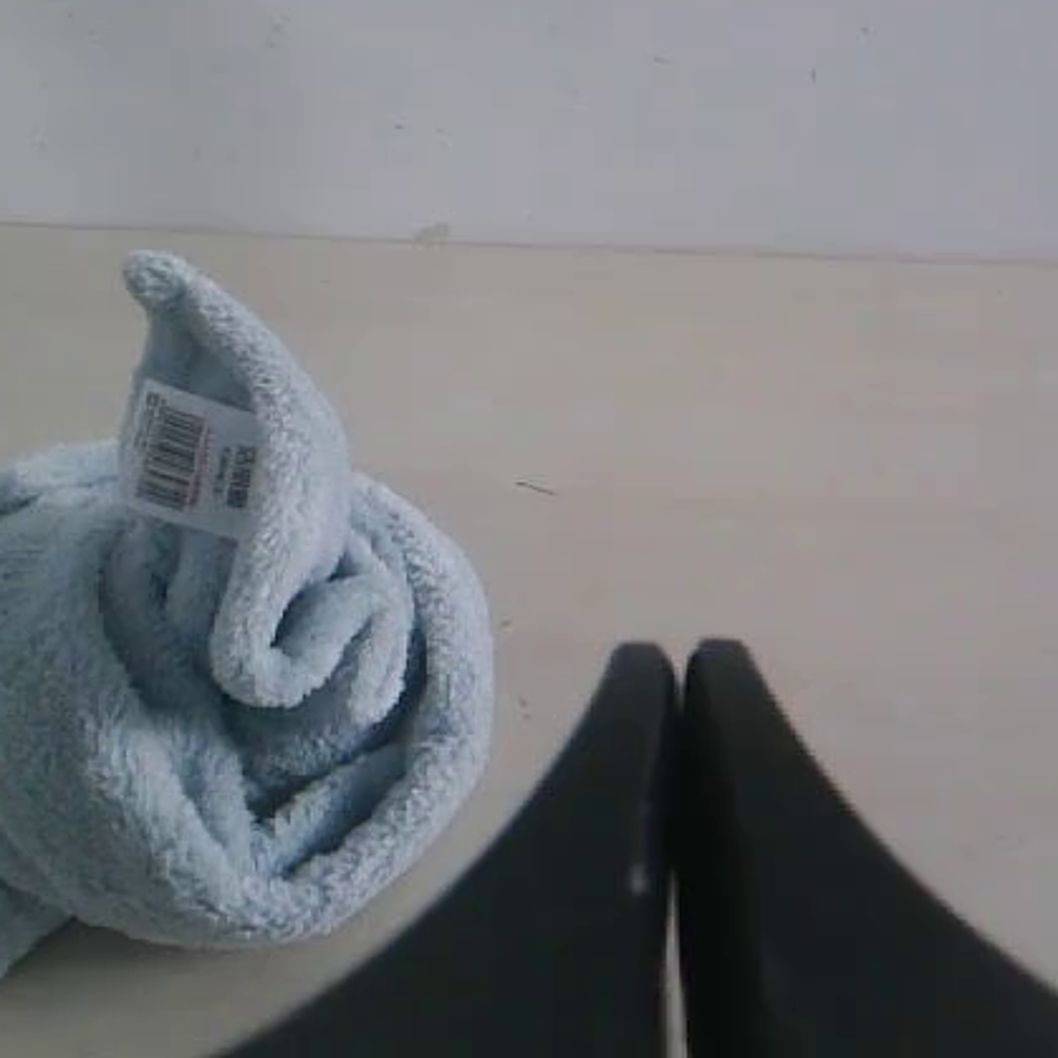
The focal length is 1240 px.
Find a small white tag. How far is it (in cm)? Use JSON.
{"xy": [193, 445], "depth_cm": 24.4}
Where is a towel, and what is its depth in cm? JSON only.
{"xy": [193, 655], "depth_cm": 27.2}
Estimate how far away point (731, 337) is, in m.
0.608
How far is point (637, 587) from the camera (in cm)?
44.0
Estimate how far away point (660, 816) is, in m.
0.086
